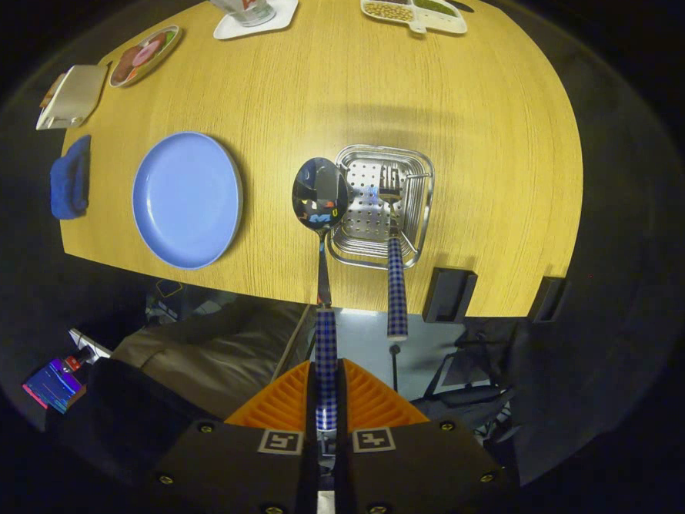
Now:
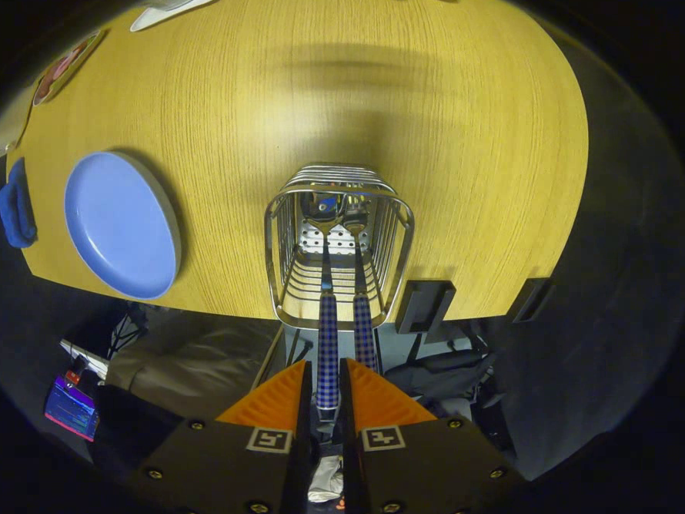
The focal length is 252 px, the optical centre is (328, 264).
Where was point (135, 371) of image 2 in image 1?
[154, 352]
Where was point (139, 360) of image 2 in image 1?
[161, 342]
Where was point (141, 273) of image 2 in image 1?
[191, 246]
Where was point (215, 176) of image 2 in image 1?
[283, 165]
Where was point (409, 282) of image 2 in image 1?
[435, 269]
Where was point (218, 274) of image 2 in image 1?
[266, 252]
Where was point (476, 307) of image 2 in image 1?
[497, 304]
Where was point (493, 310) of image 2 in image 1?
[514, 310]
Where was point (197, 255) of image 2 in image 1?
[251, 232]
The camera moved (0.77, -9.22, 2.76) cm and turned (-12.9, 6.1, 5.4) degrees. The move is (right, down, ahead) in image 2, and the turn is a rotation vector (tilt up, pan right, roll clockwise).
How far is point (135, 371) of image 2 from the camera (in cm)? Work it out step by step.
In image 1: (154, 352)
Lens distortion: too large to triangulate
Depth ≈ 29.1 cm
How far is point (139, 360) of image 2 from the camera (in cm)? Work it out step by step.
In image 1: (161, 342)
Lens distortion: too large to triangulate
Depth ≈ 31.8 cm
